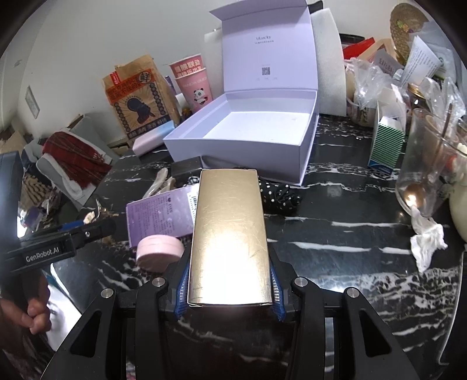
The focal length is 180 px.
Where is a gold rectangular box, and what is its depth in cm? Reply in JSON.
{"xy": [229, 264], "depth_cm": 9.1}
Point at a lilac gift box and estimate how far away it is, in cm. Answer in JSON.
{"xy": [261, 126], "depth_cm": 33.2}
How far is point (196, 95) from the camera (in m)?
0.40
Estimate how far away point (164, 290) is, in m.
0.07
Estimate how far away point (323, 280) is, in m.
0.13
